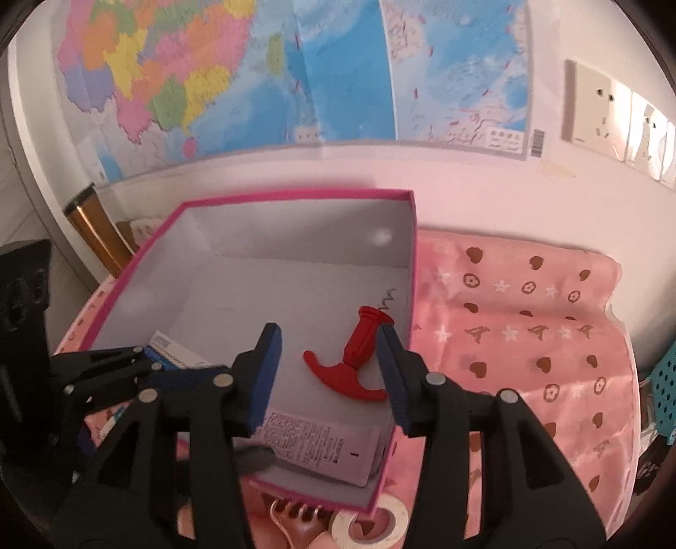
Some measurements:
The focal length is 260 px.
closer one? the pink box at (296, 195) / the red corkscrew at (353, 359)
The red corkscrew is in front.

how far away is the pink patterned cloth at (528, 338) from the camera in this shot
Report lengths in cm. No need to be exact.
The pink patterned cloth at (528, 338) sits about 21 cm away.

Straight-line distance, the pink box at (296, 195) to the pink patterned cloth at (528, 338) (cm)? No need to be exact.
It comes to 29 cm.

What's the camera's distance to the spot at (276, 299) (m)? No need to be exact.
It's 0.30 m away.

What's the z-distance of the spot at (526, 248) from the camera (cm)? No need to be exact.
The depth is 22 cm.

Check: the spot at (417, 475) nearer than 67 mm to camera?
no

